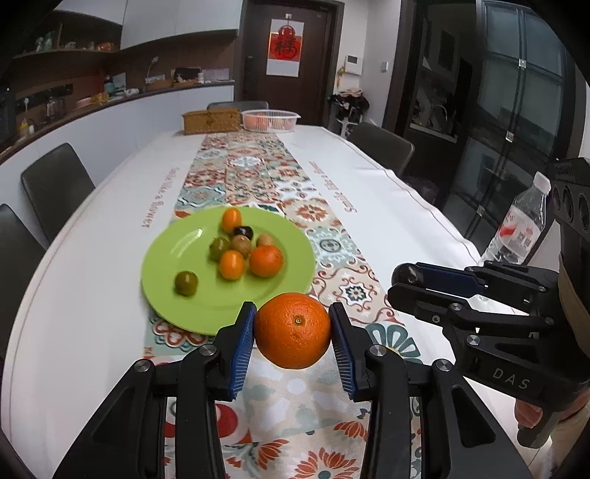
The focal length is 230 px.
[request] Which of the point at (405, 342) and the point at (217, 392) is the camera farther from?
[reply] point at (405, 342)
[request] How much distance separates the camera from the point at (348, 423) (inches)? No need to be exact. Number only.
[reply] 6
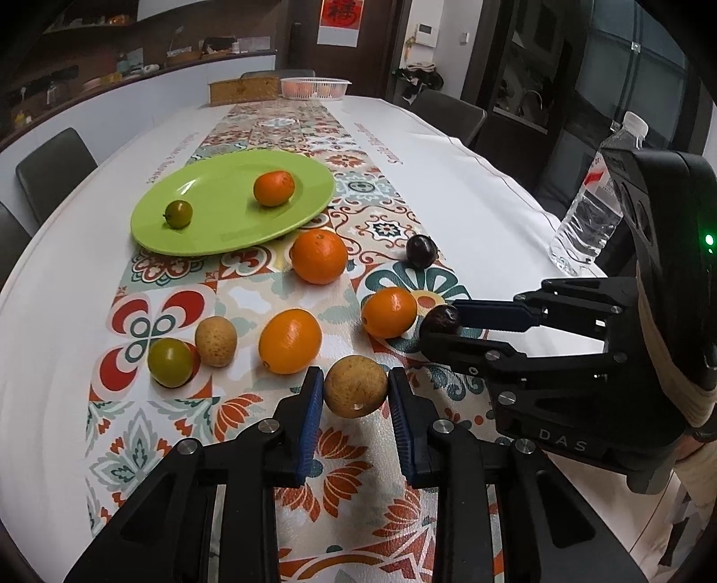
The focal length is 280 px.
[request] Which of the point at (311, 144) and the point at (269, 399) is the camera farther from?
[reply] point at (311, 144)
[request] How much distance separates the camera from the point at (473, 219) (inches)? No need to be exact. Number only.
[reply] 12
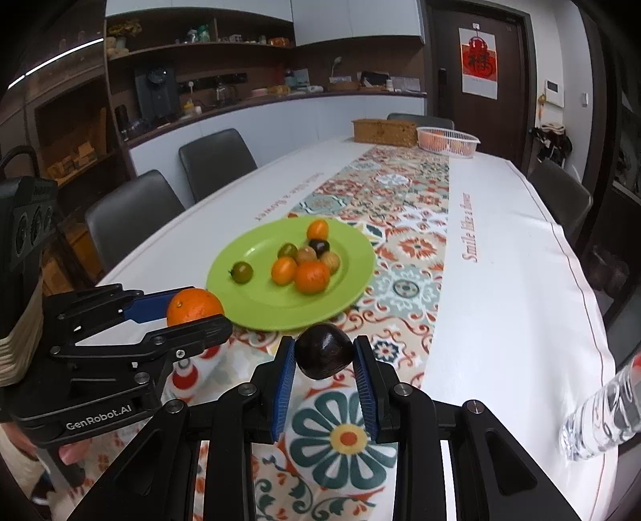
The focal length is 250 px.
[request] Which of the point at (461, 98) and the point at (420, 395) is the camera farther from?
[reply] point at (461, 98)
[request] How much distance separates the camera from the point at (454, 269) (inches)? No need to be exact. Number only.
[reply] 12
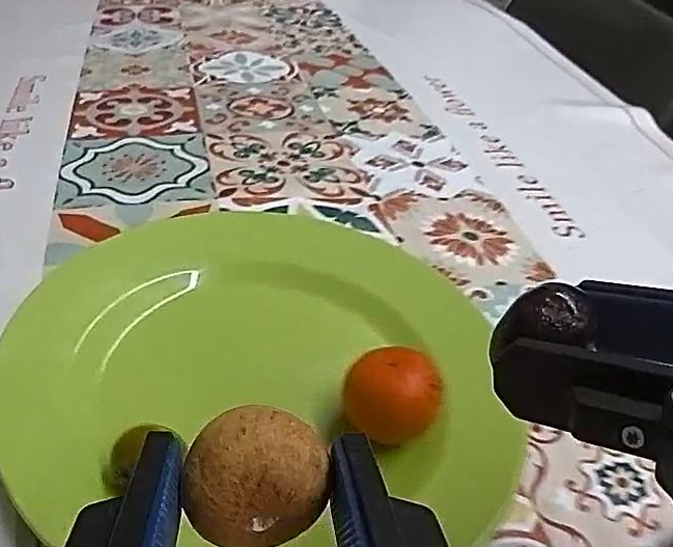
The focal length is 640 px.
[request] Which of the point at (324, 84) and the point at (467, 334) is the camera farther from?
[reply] point at (324, 84)
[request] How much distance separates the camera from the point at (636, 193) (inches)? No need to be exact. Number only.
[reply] 19
